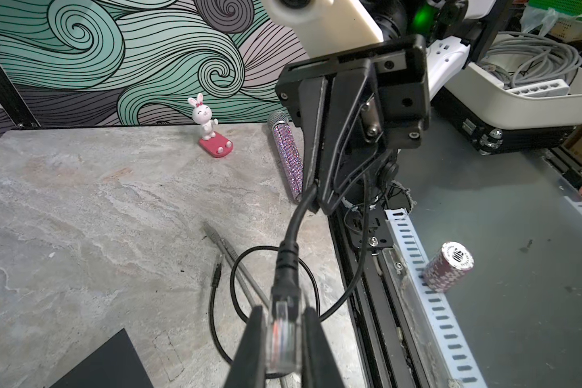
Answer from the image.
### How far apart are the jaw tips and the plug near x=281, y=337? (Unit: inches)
0.3

